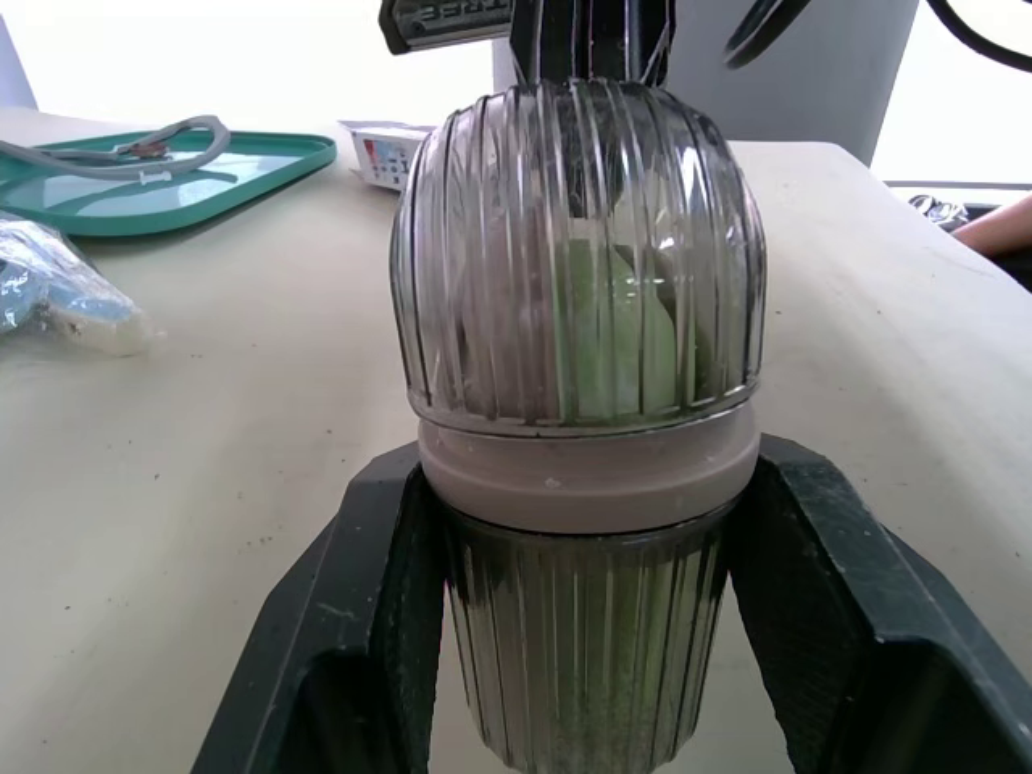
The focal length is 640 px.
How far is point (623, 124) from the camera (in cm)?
6.7
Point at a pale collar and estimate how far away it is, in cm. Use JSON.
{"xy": [581, 468], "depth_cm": 6.5}
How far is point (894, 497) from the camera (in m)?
0.181
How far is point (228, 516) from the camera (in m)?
0.177
